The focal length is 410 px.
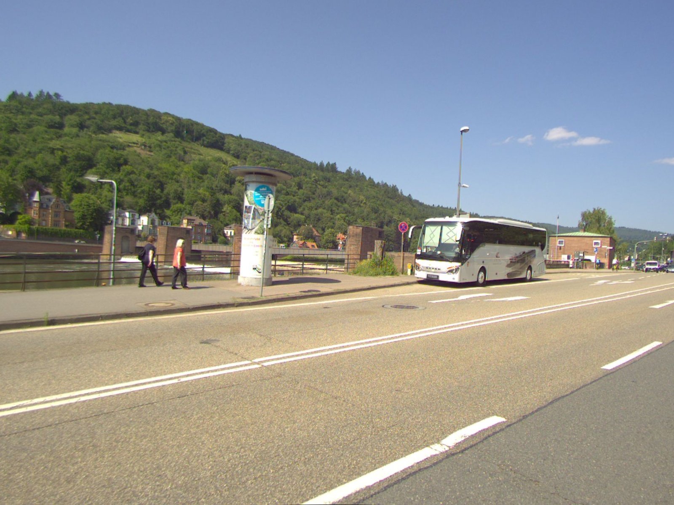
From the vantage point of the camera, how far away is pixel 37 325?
8382mm

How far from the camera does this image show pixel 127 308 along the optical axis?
32.4 ft

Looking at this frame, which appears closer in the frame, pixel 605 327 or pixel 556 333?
pixel 556 333

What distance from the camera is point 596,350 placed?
690 cm

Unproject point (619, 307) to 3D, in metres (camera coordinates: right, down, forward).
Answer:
(8.62, 1.61, 12.70)

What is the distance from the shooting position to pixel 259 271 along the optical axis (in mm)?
15761

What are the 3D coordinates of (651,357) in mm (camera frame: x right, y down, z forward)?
(4899, 1577, 6504)

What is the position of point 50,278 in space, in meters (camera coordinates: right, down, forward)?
(-8.59, 0.74, 12.36)

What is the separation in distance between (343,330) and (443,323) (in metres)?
2.43

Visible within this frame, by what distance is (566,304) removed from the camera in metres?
13.2

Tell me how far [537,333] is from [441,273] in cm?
1203

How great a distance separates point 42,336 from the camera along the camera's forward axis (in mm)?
7352

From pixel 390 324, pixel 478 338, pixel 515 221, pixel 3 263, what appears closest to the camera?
pixel 478 338

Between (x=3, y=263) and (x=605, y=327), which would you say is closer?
(x=605, y=327)

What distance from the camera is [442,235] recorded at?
2089cm

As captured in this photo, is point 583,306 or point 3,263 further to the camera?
point 583,306

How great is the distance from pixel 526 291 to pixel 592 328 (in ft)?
30.8

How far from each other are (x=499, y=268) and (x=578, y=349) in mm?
17654

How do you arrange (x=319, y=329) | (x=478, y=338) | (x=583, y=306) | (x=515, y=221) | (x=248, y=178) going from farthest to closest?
(x=515, y=221), (x=248, y=178), (x=583, y=306), (x=319, y=329), (x=478, y=338)

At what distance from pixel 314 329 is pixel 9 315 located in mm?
6293

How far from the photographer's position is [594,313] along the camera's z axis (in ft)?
37.0

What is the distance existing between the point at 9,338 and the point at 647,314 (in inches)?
582

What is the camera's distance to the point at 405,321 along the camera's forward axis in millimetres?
9435
